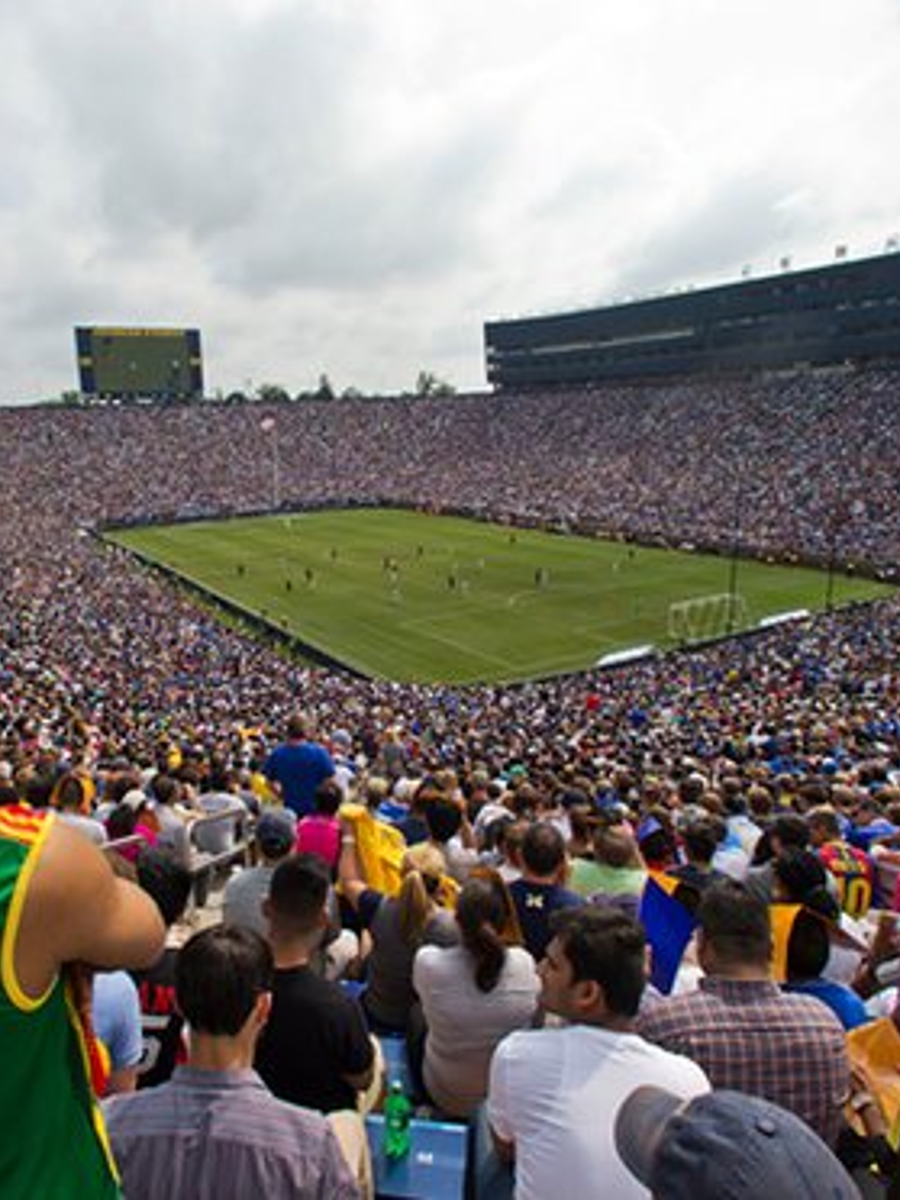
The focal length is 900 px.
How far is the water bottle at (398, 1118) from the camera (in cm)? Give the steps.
Opposite edges: (398, 1086), (396, 1161)
Real size ≈ 31.4 cm
Size in the image = √((398 − 396)² + (1161 − 1086)²) = 75 px
Distance from the camera = focal length × real size / size in the image = 900 × 31.4 / 75 = 376.8 cm
